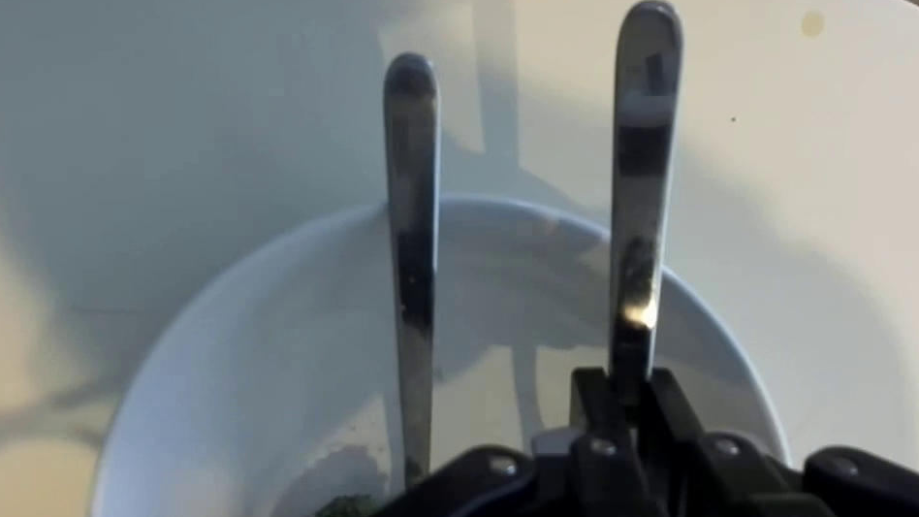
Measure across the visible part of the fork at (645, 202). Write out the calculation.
Actual span ≈ 1.2 cm
Edge pixels: (612, 199), (667, 204)
Span in the image = √((667 − 612)² + (204 − 199)²) = 55 px
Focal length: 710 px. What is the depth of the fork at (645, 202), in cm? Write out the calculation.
Distance from the camera = focal length × actual span / span in the image = 710 × 1.2 / 55 = 15.5 cm
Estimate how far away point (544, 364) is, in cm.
22.6
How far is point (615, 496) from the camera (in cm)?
10.5
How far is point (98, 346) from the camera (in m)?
0.225
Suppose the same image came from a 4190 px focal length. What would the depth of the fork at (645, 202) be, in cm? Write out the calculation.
Distance from the camera = focal length × actual span / span in the image = 4190 × 1.2 / 55 = 91.4 cm
